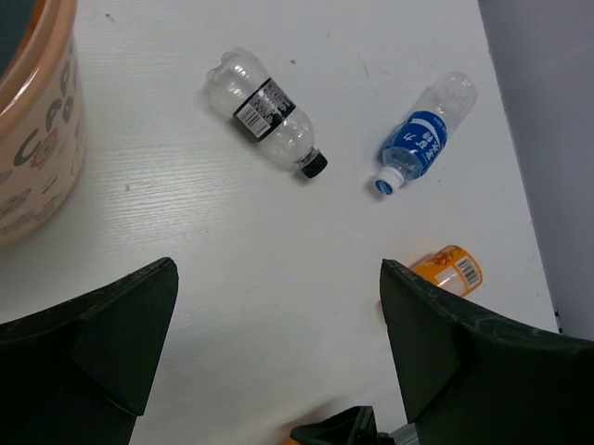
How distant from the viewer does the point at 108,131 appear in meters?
0.356

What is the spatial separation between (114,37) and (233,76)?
13.1cm

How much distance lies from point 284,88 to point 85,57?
0.214 meters

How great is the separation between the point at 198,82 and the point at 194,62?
2.4 cm

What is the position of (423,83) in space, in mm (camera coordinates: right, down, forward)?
(200, -213, 542)

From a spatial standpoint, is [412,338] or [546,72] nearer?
[412,338]

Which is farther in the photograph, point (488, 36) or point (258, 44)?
point (488, 36)

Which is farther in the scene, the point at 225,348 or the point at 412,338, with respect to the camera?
the point at 225,348

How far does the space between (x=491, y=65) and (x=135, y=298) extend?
701 millimetres

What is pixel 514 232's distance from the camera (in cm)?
58.9

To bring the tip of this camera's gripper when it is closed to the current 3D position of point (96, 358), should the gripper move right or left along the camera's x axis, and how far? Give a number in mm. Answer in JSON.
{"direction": "left", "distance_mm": 42}

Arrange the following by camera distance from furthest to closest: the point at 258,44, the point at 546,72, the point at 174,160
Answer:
the point at 546,72
the point at 258,44
the point at 174,160

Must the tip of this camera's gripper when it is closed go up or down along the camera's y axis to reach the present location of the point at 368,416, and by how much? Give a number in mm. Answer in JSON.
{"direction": "down", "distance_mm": 152}

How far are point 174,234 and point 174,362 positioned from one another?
0.420ft

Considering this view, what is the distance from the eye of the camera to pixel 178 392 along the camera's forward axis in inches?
14.02

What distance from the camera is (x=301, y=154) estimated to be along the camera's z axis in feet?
1.324

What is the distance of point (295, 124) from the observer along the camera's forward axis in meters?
0.384

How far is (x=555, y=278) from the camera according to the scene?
0.638 meters

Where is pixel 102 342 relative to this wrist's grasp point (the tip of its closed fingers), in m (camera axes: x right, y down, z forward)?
(-0.042, 0.013, -0.058)

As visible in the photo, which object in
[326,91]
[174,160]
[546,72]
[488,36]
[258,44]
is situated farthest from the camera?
[488,36]

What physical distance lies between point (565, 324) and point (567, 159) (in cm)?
28.8

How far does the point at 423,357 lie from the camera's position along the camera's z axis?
9.9 cm

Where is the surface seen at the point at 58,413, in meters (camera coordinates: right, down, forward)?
(-0.048, 0.039, 0.075)

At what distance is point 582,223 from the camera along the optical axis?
59.4cm

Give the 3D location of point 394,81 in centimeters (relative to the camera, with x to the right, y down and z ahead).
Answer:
(15.0, -20.8, 51.9)

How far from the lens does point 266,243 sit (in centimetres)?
41.2

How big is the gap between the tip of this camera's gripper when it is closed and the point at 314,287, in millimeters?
288
